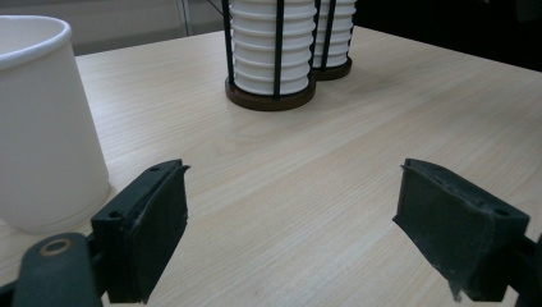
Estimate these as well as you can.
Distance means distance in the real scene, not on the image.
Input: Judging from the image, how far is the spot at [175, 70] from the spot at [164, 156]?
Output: Best guess: 0.198 metres.
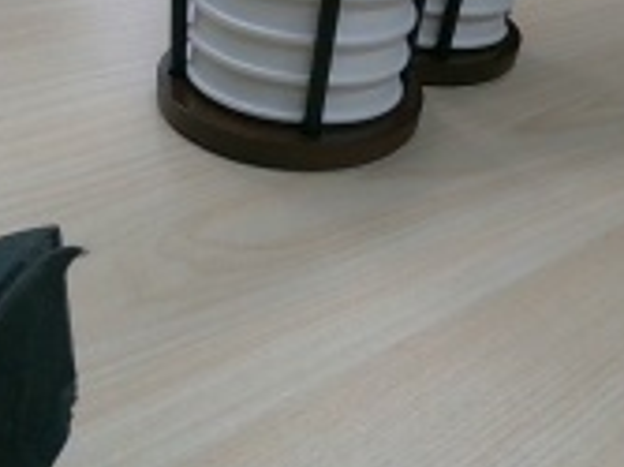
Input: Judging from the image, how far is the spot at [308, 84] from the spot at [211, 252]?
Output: Best guess: 0.070 metres.
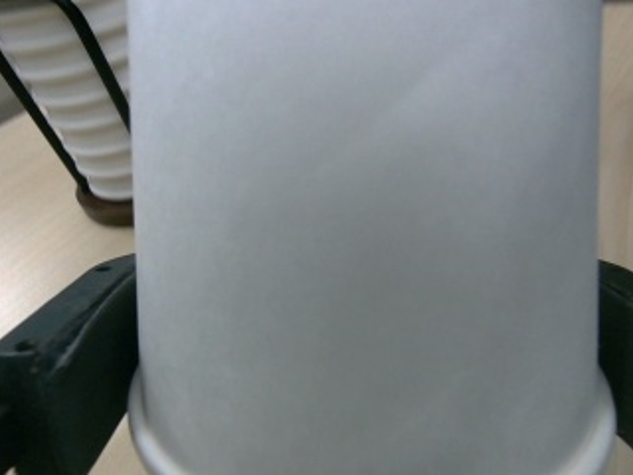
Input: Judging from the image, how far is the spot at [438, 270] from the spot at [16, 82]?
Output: Best guess: 0.262 metres.
